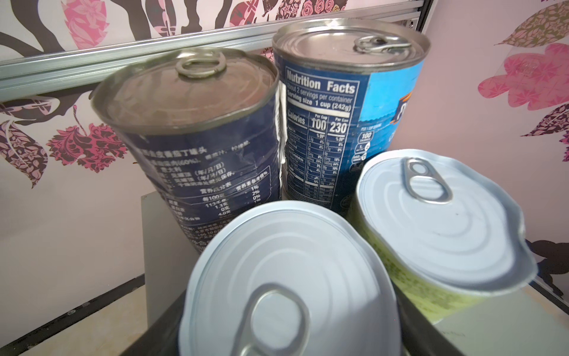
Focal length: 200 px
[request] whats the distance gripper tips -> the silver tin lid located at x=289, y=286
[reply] 2.3 centimeters
